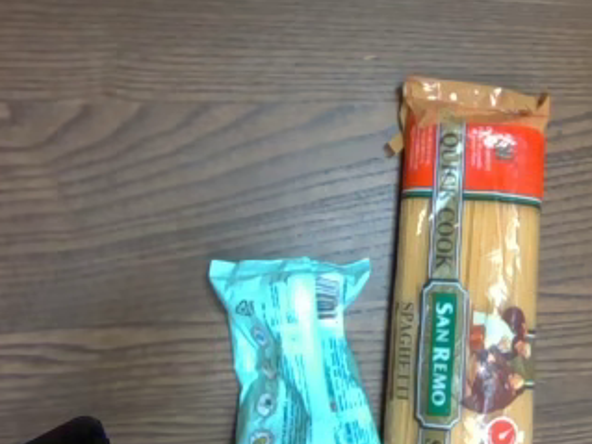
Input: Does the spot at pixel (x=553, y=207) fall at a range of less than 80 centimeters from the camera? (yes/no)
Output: yes
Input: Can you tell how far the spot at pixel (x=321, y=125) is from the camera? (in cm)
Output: about 36.8 centimeters
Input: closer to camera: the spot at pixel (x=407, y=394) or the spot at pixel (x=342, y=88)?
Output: the spot at pixel (x=407, y=394)
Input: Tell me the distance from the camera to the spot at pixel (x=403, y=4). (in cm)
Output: about 38.4 centimeters
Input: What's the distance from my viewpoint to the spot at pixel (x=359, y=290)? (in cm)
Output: about 33.5 centimeters
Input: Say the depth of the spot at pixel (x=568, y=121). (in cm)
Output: about 38.0 centimeters
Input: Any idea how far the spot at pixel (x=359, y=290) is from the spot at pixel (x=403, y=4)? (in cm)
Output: about 18.7 centimeters
